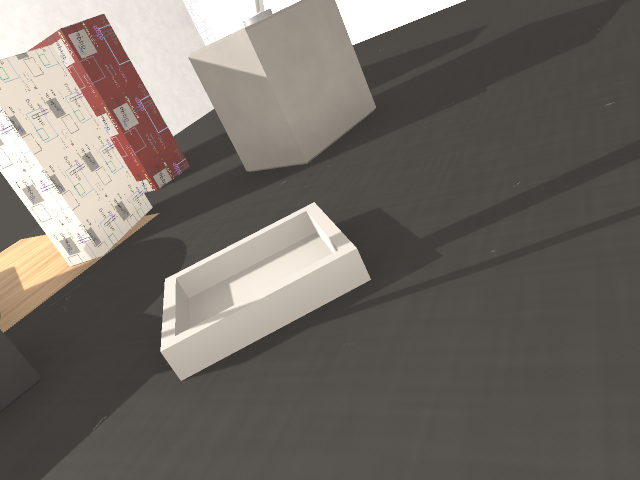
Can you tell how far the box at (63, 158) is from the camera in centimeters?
~44.1 centimetres

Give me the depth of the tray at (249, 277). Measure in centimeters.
~28.5 centimetres

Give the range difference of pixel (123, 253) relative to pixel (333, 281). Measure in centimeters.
~20.5 centimetres

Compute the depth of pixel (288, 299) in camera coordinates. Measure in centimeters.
~22.9 centimetres

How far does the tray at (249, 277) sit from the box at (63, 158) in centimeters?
~25.4 centimetres

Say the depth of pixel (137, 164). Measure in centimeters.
~59.1 centimetres

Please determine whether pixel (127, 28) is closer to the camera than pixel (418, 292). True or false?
false

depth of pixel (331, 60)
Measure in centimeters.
~45.8 centimetres

